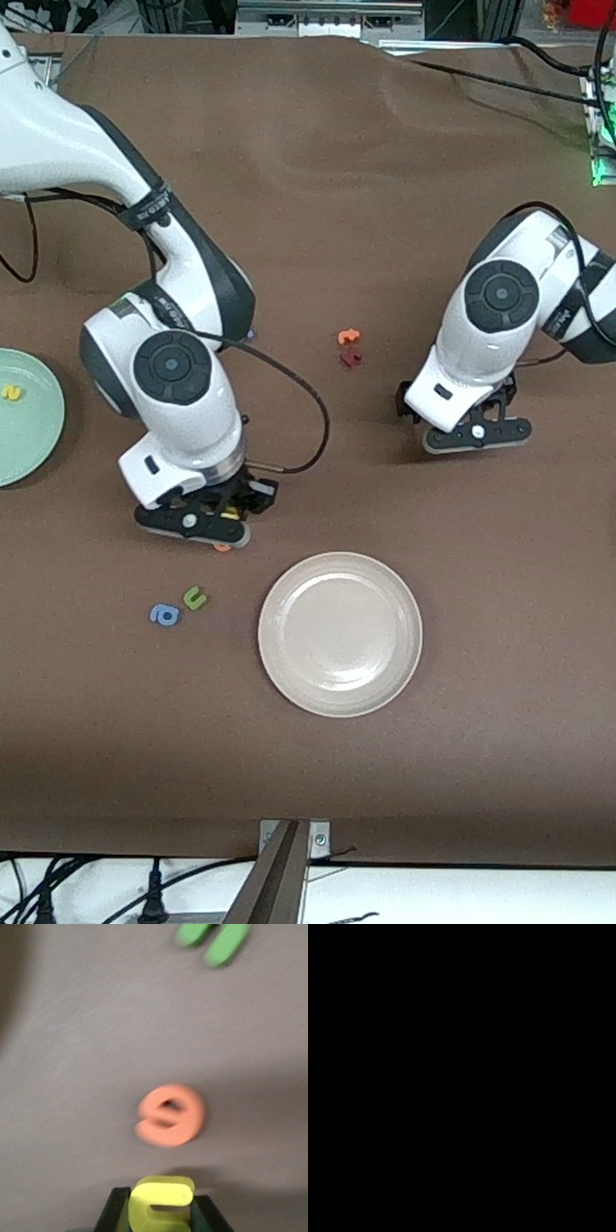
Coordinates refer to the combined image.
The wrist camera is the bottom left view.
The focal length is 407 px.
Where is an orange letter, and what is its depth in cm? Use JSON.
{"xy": [169, 1112], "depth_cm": 17.1}
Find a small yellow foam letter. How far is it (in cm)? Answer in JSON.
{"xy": [161, 1209], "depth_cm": 15.4}
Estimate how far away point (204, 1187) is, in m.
0.179
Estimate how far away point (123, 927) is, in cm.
17.7
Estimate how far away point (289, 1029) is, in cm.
17.5
